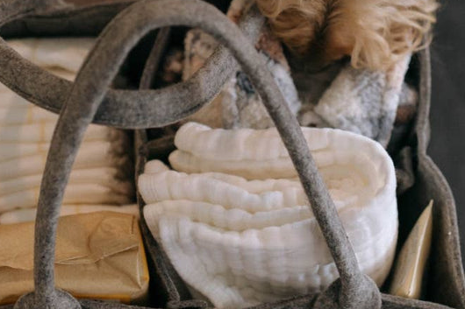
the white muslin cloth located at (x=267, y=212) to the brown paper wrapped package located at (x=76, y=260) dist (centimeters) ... 11.8
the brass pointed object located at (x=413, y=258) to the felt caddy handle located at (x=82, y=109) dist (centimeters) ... 25.4
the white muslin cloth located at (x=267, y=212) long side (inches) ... 6.0
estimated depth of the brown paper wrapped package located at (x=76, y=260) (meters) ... 0.711
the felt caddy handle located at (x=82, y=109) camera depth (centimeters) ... 59.3
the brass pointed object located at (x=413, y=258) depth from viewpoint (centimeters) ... 72.9
